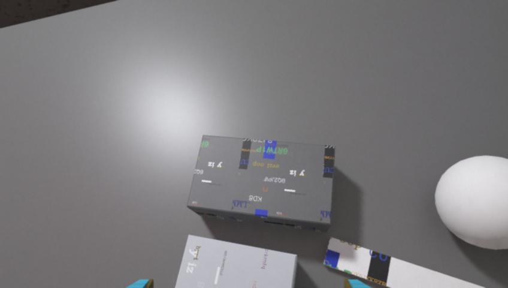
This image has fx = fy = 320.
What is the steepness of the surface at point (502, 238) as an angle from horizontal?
About 62 degrees

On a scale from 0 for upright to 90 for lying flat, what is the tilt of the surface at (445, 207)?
About 11 degrees

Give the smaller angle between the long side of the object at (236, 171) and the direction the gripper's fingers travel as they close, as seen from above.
About 9 degrees

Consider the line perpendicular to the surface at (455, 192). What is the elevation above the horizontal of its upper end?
About 29 degrees

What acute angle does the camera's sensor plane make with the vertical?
About 65 degrees

